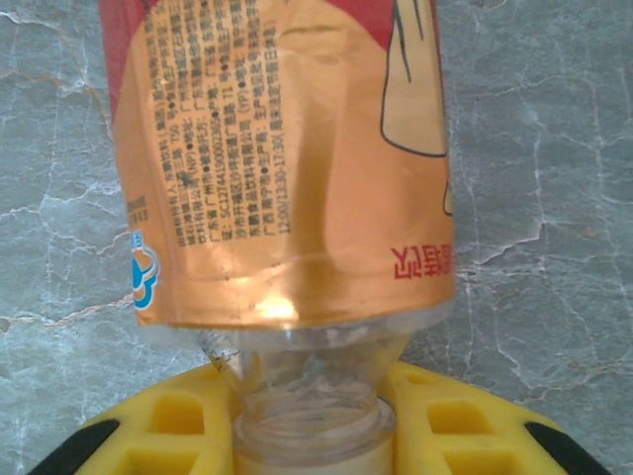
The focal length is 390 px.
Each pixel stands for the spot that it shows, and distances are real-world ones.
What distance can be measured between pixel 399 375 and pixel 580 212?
61mm

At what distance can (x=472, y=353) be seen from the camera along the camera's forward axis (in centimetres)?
9.8

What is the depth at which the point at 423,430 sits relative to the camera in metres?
0.062

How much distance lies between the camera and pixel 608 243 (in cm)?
9.4

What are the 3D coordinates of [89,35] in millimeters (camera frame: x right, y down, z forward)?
(-73, -63, 120)

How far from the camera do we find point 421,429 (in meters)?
0.062

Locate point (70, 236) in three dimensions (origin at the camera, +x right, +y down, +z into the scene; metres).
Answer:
(-0.078, 0.001, 0.119)

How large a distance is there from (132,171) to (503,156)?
0.283ft

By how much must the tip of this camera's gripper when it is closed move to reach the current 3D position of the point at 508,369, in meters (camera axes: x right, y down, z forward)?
(0.047, -0.001, 0.003)

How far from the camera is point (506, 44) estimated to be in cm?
9.9

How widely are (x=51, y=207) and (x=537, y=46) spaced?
147 mm

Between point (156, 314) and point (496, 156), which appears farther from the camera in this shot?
point (496, 156)

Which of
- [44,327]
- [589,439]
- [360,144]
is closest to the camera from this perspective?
[360,144]

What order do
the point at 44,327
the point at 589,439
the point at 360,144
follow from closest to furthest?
the point at 360,144, the point at 589,439, the point at 44,327

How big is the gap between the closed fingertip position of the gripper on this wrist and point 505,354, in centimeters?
4.7

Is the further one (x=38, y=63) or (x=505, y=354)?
(x=38, y=63)

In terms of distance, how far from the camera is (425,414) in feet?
0.224

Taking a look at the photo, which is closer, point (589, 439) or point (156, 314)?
point (156, 314)

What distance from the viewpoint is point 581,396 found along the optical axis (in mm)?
94

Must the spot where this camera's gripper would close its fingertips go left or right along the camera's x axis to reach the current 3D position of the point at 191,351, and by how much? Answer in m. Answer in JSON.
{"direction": "left", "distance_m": 0.038}

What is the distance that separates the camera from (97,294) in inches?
4.61

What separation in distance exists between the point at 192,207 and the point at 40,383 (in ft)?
0.356

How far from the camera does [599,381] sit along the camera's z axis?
0.093 meters

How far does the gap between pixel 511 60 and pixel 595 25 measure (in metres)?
0.021

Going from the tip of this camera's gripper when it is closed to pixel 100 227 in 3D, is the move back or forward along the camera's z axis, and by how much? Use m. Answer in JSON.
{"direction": "forward", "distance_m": 0.024}

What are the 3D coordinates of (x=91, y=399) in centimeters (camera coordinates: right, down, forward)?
(-7.0, 5.0, 11.6)

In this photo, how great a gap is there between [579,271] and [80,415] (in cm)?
14.6
